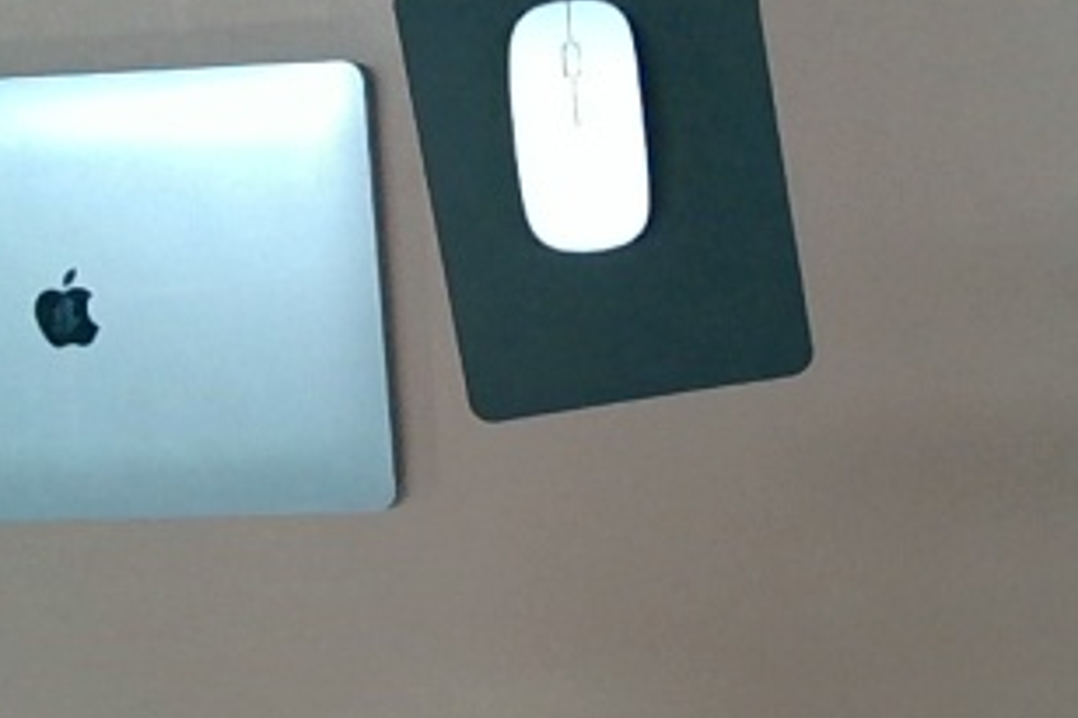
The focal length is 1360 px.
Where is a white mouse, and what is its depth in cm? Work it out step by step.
Location: (575, 68)
Edge pixels: (567, 0), (590, 251)
Size in the image = √((590 − 567)² + (251 − 0)²) = 252 px
Physical size ≈ 11.2 cm
Distance = focal length × physical size ÷ size in the image = 1360 × 11.2 ÷ 252 = 60.4 cm
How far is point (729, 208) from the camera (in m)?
0.63
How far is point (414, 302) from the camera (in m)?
0.64
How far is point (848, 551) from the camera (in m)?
0.65
